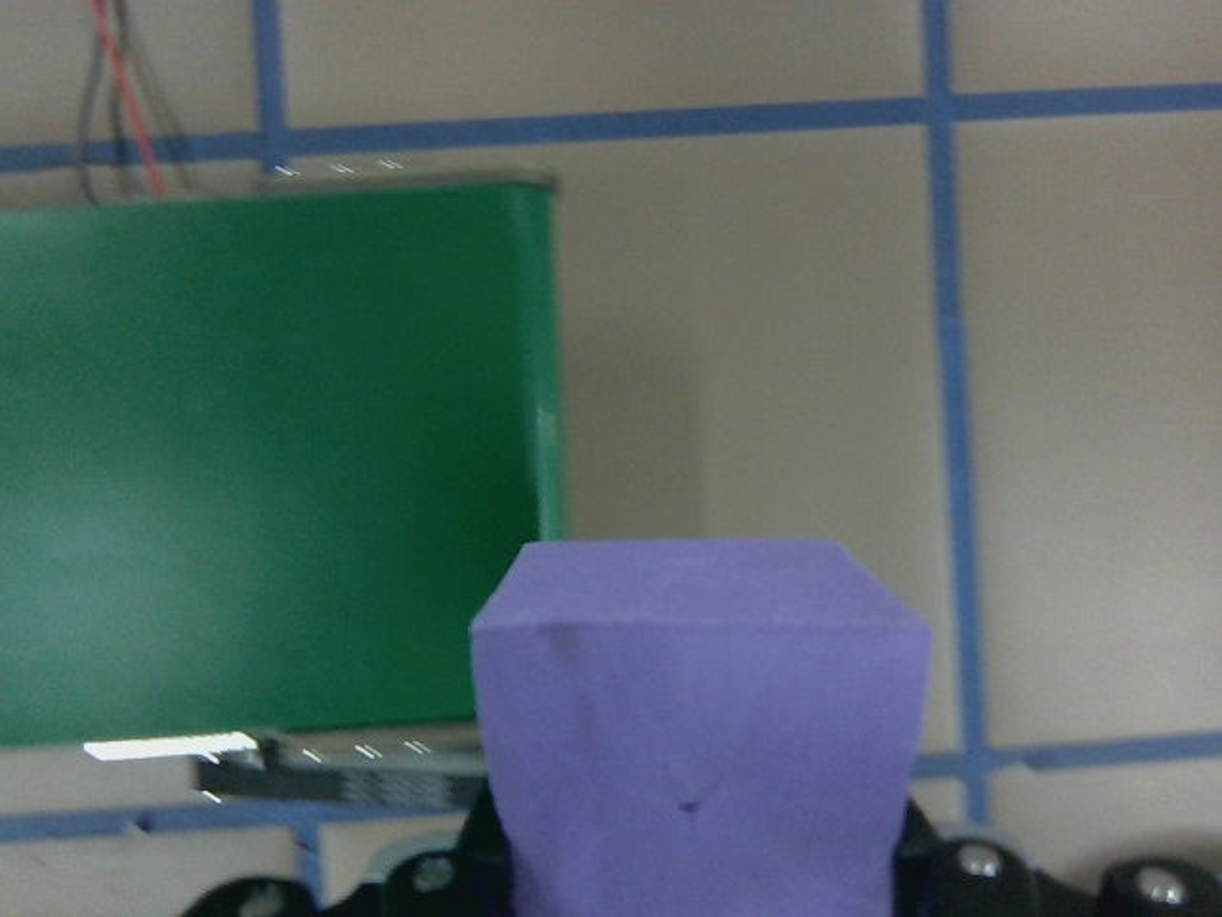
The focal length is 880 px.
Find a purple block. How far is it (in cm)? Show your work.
Location: (701, 707)
Edge pixels: (482, 728), (919, 728)
Apparent size = 919 - 482 = 437 px
Actual size ≈ 6.3 cm
Distance from the camera = focal length * actual size / apparent size = 880 * 6.3 / 437 = 12.7 cm
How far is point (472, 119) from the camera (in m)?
0.31
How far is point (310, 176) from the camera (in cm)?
31.1
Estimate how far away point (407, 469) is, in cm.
24.5
